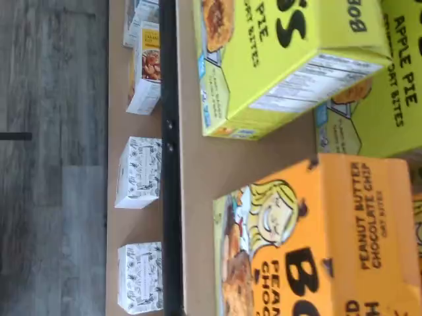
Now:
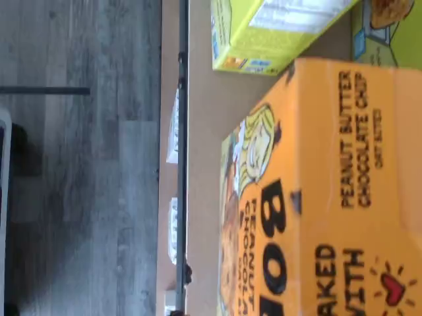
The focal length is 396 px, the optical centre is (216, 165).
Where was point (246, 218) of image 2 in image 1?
[265, 277]
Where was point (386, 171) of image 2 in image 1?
[389, 239]
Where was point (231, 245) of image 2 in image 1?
[242, 300]
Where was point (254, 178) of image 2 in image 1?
[272, 242]
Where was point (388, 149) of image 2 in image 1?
[389, 221]
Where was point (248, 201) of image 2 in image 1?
[265, 261]
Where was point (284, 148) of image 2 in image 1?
[312, 222]
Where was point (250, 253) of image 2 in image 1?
[274, 308]
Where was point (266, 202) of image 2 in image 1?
[293, 265]
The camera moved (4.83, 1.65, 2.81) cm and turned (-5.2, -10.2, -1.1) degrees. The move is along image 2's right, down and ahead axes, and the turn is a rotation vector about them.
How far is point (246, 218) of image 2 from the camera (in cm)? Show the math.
Same point in image 1: (265, 277)
Lens distortion: small
Corrected for the turn = (265, 277) rotated by (5.2, 10.2, 1.1) degrees = (335, 244)
Disparity in x = 335 - 246 = 89 px
Pixels from centre = 335 - 216 = 119 px
Depth = (focal length * move right - pixels from centre * move ahead) / disparity = (396 * 4.83 - 119 * 2.81) / 89 = (1912.68 - 334.39) / 89 = 1578.29 / 89 = 17.7 cm
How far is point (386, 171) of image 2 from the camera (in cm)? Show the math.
Same point in image 1: (389, 239)
Lens distortion: small
Corrected for the turn = (389, 239) rotated by (5.2, 10.2, 1.1) degrees = (477, 212)
Disparity in x = 477 - 386 = 91 px
Pixels from centre = 477 - 216 = 261 px
Depth = (focal length * move right - pixels from centre * move ahead) / disparity = (396 * 4.83 - 261 * 2.81) / 91 = (1912.68 - 733.41) / 91 = 1179.27 / 91 = 13.0 cm
